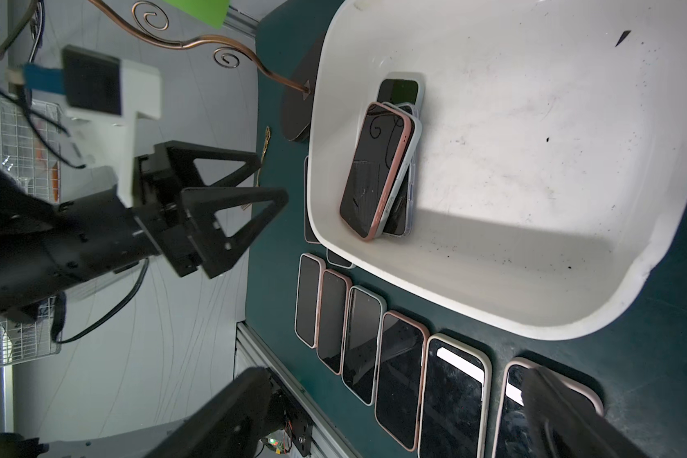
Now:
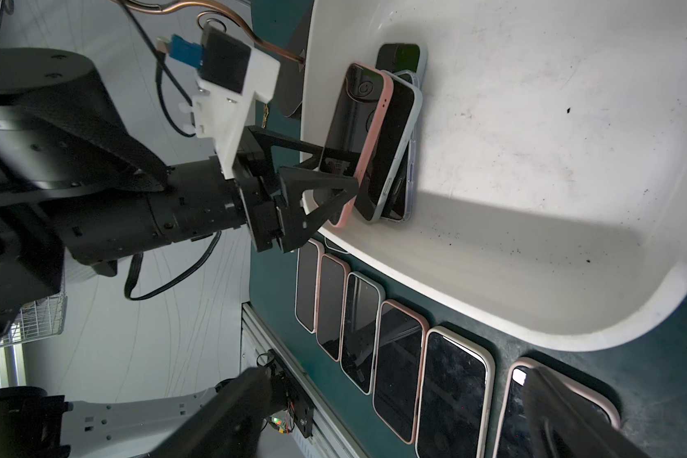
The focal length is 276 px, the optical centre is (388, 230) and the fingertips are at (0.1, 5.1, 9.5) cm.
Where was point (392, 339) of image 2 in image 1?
[394, 350]
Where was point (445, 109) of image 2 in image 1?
[441, 136]
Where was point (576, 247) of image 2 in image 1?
[558, 255]
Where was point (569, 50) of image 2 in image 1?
[546, 90]
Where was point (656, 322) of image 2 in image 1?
[622, 310]
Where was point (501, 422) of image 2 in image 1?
[498, 420]
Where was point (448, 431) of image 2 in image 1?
[450, 434]
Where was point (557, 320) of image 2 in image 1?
[545, 315]
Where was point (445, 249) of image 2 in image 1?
[444, 261]
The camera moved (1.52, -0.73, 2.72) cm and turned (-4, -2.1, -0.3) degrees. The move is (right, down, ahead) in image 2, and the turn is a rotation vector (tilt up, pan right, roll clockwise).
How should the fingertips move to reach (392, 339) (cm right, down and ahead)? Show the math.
Match in image 1: (394, 350)
Lens distortion: small
Without the rotation = (394, 350) rotated by (4, 2.1, 0.3) degrees = (403, 328)
Parallax in x = 403 - 392 = 11 px
Pixels from centre = 403 - 388 = 15 px
Depth = (focal length * move right - pixels from centre * move ahead) / parallax = (276 * 1.52 - 15 * 2.72) / 11 = (419.52 - 40.8) / 11 = 378.72 / 11 = 34.4 cm
Right of the camera ≈ 0.6 cm
Down from the camera ≈ 12.7 cm
From the fingertips = (right, down, depth) - fingertips = (0.6, 12.7, 34.4) - (0.1, 5.1, 9.5) = (0.5, 7.6, 24.9) cm
Between the fingers? no
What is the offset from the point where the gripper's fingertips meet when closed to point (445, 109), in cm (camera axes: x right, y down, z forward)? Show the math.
Match in image 1: (441, 136)
Lens distortion: small
Without the rotation = (441, 136) rotated by (4, 2.1, 0.3) degrees = (454, 113)
Parallax in x = 454 - 445 = 9 px, too small to triangulate
Estimated depth ≈ 28.5 cm
Right of the camera ≈ 5.9 cm
Down from the camera ≈ -11.6 cm
From the fingertips = (right, down, depth) - fingertips = (5.9, -11.6, 28.5) - (0.1, 5.1, 9.5) = (5.8, -16.7, 19.0) cm
Between the fingers? no
